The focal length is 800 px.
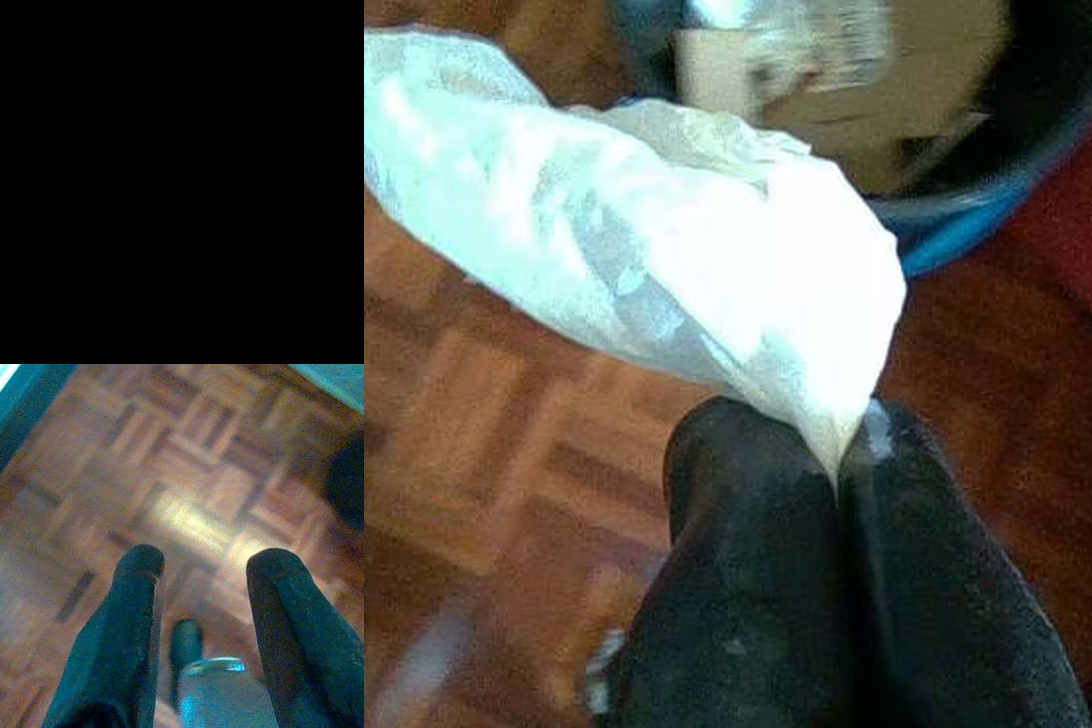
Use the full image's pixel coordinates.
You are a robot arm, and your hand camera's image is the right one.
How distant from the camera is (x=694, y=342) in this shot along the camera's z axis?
79 millimetres

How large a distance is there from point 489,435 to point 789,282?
0.644 m

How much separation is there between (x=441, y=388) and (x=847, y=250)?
2.160ft

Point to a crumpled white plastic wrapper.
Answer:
[607, 234]

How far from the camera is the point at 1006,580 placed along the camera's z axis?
0.062 metres

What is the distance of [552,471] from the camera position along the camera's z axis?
2.225 ft

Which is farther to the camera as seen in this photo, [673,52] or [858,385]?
[673,52]

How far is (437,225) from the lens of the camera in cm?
9.2

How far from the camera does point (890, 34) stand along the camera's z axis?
0.543 metres

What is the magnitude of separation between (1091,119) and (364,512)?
610 mm

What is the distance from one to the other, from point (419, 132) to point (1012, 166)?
364 mm

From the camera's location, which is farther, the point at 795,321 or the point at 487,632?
the point at 487,632

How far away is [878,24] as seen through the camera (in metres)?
0.547

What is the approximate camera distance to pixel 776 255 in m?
0.077

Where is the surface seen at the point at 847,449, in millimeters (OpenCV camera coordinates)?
(11, 8, 73)

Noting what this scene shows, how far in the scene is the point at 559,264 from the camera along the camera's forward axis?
0.084 meters

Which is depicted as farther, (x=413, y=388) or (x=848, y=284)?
(x=413, y=388)

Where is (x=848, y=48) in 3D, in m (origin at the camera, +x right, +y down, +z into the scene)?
(0.086, -0.223, 0.564)
